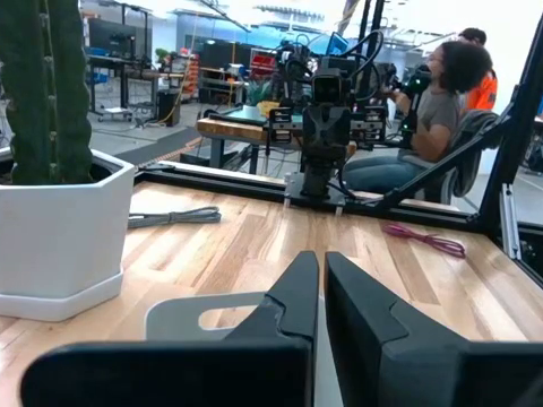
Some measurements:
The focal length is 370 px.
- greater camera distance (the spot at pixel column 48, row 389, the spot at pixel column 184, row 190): the spot at pixel column 184, row 190
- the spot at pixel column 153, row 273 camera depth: 18 in
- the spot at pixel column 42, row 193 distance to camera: 12 in
